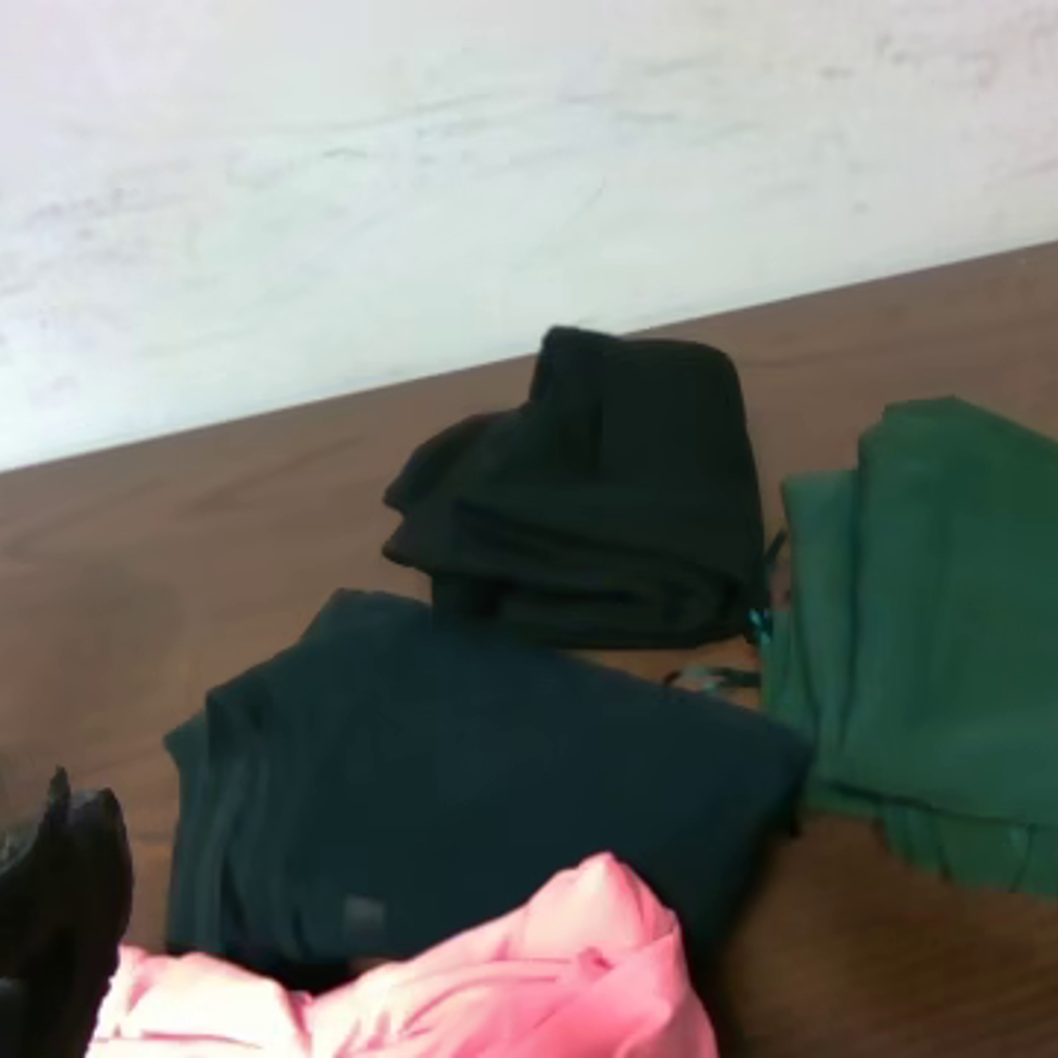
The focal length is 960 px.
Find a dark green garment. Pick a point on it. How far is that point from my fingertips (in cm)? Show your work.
Where the fingertips would meet: at (591, 875), depth ≈ 9.5 cm
Dark green garment: at (1009, 674), depth ≈ 26.2 cm
Ahead = object depth − fingertip depth = 26.2 − 9.5 = 16.7 cm
Right of the fingertips ≈ 11.5 cm
Down from the fingertips ≈ 0.6 cm
Distance = √(ahead² + right² + down²) = √(16.7² + 11.5² + 0.6²) = 20.3 cm
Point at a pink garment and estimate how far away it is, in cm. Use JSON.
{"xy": [553, 983], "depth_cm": 20.6}
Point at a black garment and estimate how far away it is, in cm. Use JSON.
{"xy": [580, 530], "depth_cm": 34.3}
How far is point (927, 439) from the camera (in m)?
0.302
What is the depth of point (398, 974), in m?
0.219
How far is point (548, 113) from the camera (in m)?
0.556
